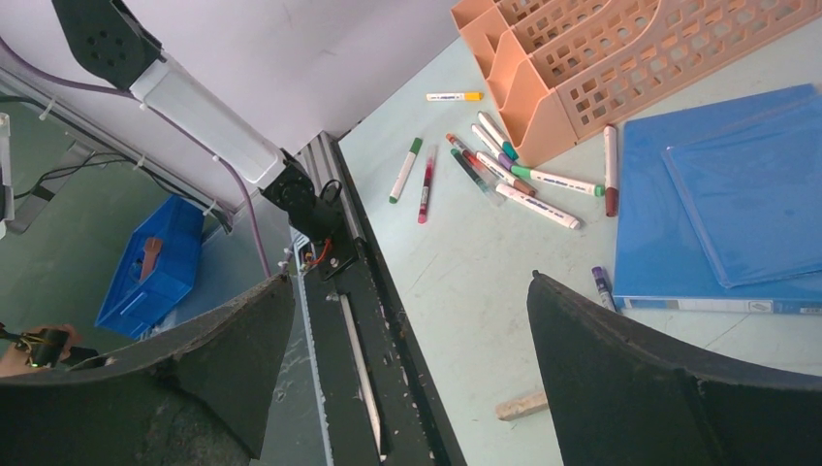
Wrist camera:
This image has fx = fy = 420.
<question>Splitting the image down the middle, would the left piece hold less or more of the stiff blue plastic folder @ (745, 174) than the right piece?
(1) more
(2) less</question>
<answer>(2) less</answer>
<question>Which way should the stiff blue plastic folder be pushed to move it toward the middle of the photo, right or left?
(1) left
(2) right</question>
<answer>(1) left</answer>
